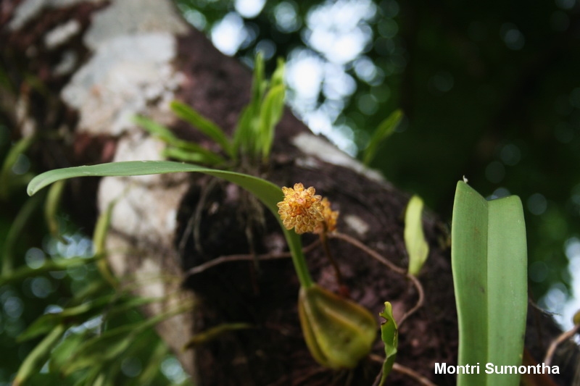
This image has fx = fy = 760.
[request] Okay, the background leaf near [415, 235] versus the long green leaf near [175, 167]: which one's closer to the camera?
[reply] The long green leaf.
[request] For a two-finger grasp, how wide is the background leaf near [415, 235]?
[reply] 0.7 centimetres.
